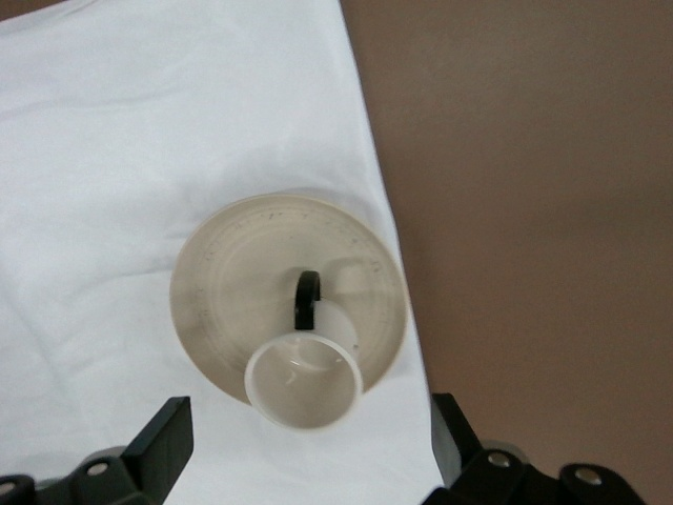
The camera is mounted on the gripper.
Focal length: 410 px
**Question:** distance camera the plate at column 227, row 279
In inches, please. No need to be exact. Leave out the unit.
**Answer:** 16

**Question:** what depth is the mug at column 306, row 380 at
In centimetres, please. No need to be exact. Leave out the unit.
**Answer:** 41

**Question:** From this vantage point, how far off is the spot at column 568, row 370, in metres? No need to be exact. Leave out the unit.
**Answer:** 0.41

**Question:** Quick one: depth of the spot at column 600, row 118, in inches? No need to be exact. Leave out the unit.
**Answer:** 13

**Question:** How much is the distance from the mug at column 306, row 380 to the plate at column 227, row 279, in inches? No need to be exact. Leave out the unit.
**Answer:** 5

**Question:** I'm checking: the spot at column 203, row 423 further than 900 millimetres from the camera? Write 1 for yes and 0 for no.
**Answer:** 0

